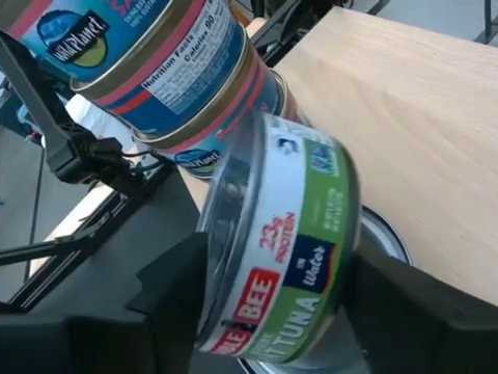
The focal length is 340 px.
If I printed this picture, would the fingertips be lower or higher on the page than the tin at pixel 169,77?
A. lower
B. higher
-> A. lower
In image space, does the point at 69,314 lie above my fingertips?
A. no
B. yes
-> A. no
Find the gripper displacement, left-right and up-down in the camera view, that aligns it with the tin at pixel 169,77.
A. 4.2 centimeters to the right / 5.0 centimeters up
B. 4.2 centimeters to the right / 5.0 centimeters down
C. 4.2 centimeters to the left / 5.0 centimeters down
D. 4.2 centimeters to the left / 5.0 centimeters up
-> D. 4.2 centimeters to the left / 5.0 centimeters up
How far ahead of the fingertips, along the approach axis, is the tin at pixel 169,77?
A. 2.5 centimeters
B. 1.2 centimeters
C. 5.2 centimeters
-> C. 5.2 centimeters
